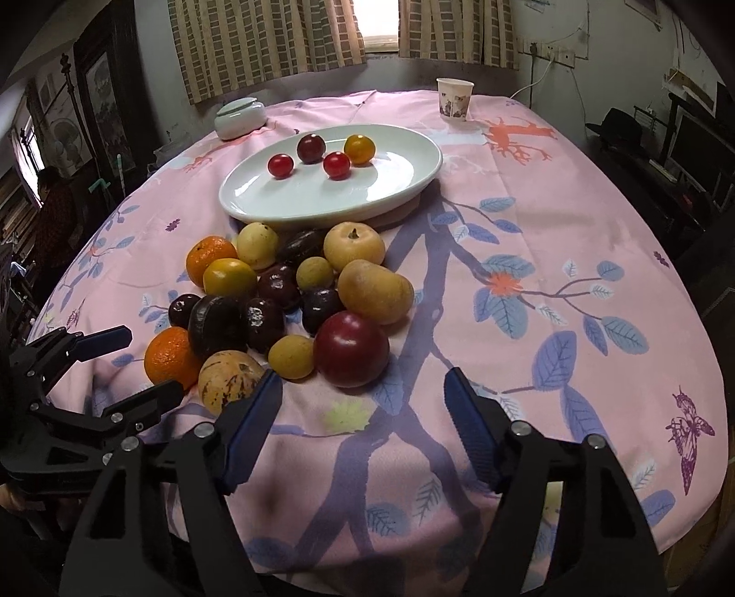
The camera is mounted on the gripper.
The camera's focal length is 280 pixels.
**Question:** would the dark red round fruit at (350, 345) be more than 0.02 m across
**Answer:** Yes

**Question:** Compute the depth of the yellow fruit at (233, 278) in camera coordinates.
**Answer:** 0.181 m

